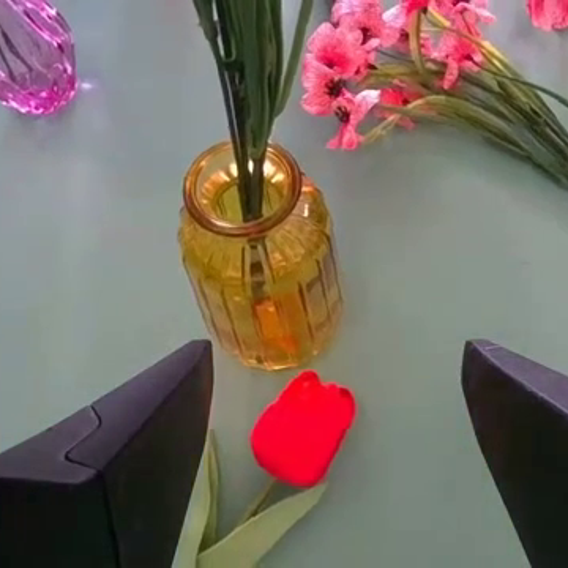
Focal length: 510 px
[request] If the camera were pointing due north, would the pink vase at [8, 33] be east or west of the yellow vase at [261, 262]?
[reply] west
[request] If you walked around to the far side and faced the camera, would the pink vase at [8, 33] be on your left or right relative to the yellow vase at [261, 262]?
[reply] right
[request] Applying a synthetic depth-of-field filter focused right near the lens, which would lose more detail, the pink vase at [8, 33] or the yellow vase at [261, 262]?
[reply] the pink vase
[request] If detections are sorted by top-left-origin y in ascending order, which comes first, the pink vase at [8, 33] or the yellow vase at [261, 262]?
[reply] the pink vase
